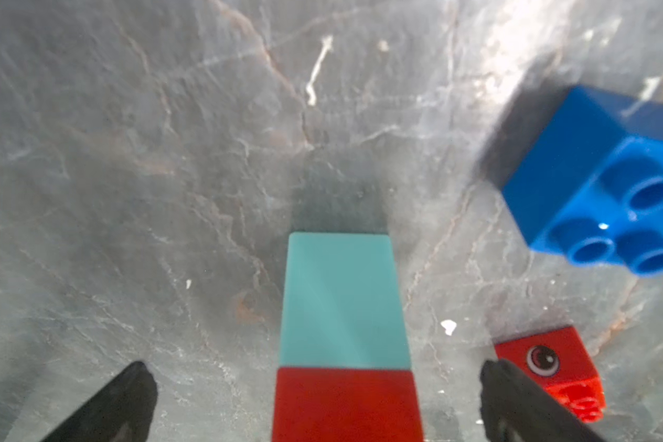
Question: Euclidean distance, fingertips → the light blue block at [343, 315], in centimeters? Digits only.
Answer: 1.9

